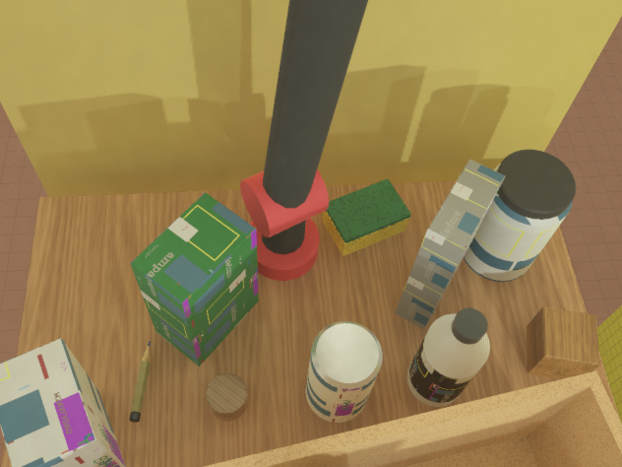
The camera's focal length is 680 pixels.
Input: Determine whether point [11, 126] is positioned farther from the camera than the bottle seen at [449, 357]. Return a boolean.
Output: True
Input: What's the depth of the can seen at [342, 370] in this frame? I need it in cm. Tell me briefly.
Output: 61.7 cm or so.
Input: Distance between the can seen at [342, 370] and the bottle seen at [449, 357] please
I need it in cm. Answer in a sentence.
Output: They're about 10.0 cm apart.
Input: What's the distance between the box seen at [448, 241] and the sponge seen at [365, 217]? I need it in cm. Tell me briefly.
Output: Around 19.6 cm.
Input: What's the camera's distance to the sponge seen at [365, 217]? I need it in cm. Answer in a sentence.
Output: I'd say 80.1 cm.
